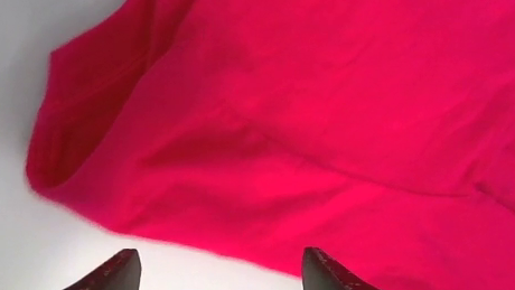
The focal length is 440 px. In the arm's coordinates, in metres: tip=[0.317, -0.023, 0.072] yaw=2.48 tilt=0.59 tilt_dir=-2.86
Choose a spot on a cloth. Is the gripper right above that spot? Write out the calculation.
Cloth: at (353, 96)
Going straight down, the gripper lands at: (180, 205)
Gap right in the picture ~ 0.088 m
Gap up in the picture ~ 0.040 m
Picture right, in the arm's axes = (cos(yaw), sin(yaw)) = (cos(2.48), sin(2.48)) = (-0.789, 0.614)
Picture up, in the arm's axes = (-sin(yaw), cos(yaw)) = (-0.614, -0.789)
Move = gap right * picture right + gap up * picture up = 0.088 * (-0.789, 0.614) + 0.040 * (-0.614, -0.789) = (-0.094, 0.022) m
Goal = tip + move = (0.317, -0.023) + (-0.094, 0.022) = (0.223, -0.001) m
Length of the move = sqrt((-0.094)**2 + 0.022**2) = 0.097 m
Lined up (within 0.02 m)? 0.097 >= 0.02, so no
